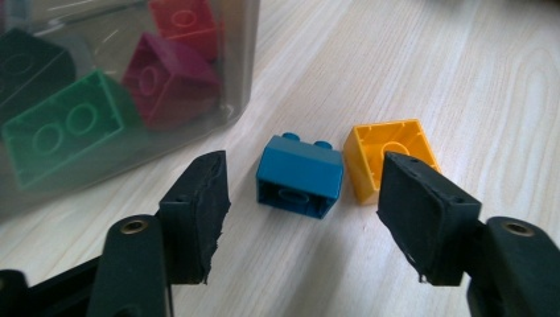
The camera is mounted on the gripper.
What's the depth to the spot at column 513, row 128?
~0.162m
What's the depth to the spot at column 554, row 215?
~0.140m
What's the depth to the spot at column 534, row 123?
~0.165m
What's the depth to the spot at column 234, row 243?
~0.127m
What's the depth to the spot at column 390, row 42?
~0.187m
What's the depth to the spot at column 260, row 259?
~0.124m
